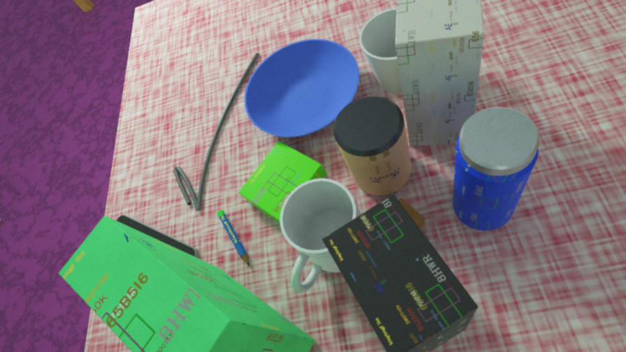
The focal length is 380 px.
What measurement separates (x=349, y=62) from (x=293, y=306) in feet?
1.103

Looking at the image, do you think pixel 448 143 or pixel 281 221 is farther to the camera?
pixel 448 143

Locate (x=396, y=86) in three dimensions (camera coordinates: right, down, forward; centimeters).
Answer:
(11.3, -12.0, 51.8)

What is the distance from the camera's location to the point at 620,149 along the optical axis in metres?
0.417

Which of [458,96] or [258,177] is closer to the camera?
[458,96]

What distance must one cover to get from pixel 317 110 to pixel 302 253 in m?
0.242

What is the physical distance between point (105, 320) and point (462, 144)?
305 millimetres

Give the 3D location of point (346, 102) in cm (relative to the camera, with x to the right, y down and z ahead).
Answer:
(4.6, -10.2, 52.9)

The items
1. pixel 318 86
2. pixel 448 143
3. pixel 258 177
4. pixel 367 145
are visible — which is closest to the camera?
pixel 367 145

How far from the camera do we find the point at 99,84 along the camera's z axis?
82.01 inches

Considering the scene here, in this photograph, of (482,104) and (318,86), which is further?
(318,86)

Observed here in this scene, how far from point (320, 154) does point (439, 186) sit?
162 millimetres

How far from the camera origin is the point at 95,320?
0.515m

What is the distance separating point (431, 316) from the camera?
0.828ft

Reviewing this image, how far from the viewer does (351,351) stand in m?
0.407

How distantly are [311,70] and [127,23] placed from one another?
2.137 meters

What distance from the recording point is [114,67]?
211.4cm

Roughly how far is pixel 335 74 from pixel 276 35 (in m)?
0.160

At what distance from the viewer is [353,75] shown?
53.6 cm

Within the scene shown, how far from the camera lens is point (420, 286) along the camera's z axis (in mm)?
263

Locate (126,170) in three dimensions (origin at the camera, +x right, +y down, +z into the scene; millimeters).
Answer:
(-302, -8, 622)

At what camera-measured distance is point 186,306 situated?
0.875 feet

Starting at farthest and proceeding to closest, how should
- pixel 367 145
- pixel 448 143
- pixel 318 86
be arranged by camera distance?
pixel 318 86 > pixel 448 143 > pixel 367 145
